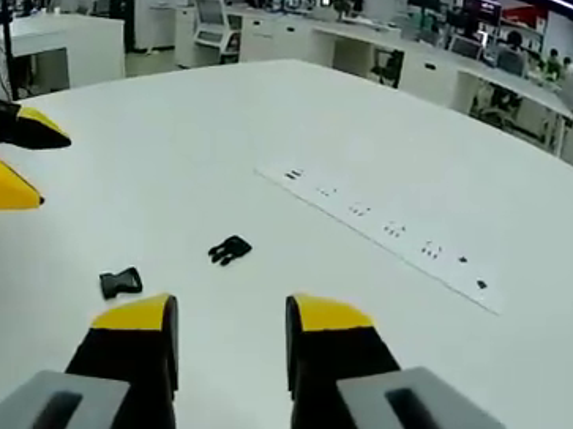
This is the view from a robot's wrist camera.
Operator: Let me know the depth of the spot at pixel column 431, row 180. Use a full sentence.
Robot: In this image, the depth of the spot at pixel column 431, row 180 is roughly 0.40 m.
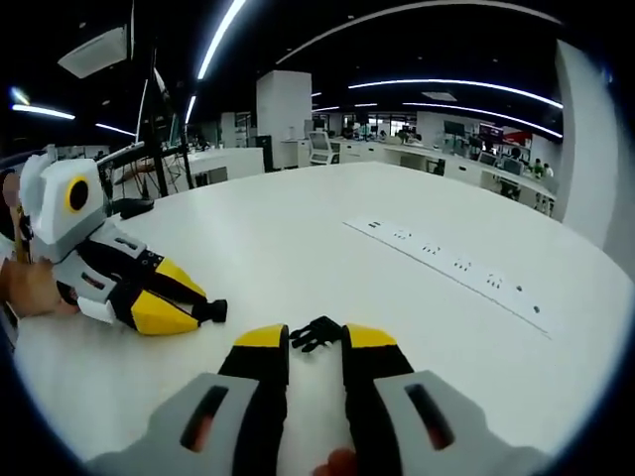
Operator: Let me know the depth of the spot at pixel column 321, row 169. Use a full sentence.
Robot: In this image, the depth of the spot at pixel column 321, row 169 is roughly 0.66 m.
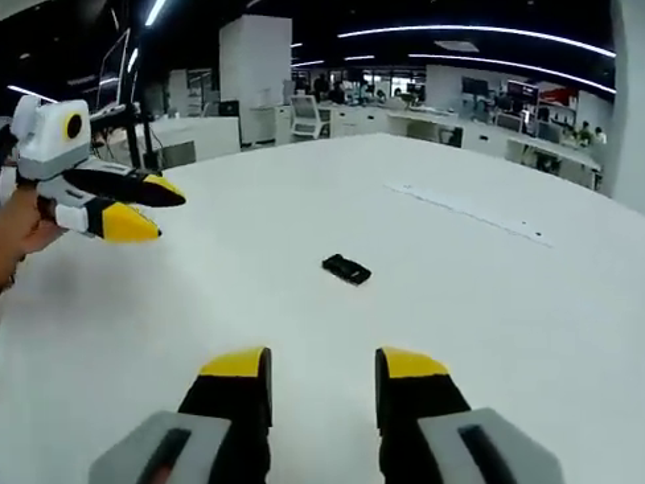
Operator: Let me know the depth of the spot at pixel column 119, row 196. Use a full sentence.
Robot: In this image, the depth of the spot at pixel column 119, row 196 is roughly 0.22 m.
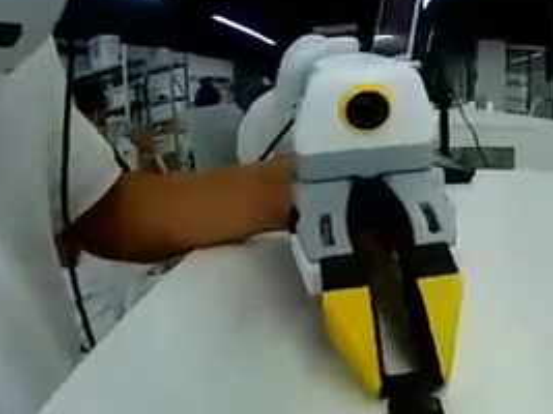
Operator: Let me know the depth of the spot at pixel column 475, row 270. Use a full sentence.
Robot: In this image, the depth of the spot at pixel column 475, row 270 is roughly 0.28 m.
